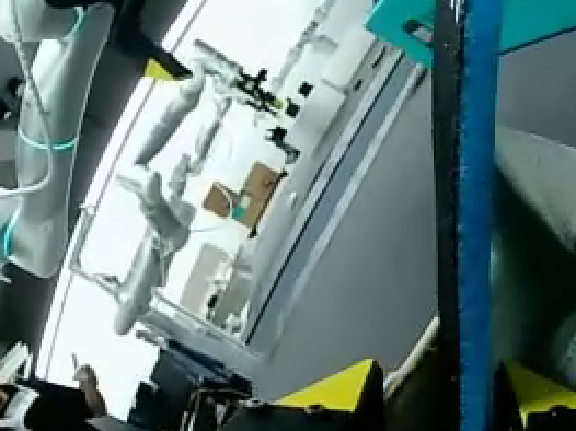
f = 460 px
When you look at this photo, can you tell me which of the two, the spot at pixel 344,119 or the spot at pixel 97,342, is positioned farther away from the camera that took it?
the spot at pixel 97,342
Give me the range from the camera to the spot at pixel 82,285.
4.89 meters
depth of the spot at pixel 557,64
0.31 meters
How far back from the lens is the spot at pixel 277,329?
0.91 meters
What's the distance to the spot at pixel 281,53 from the camera position?
4.58 meters
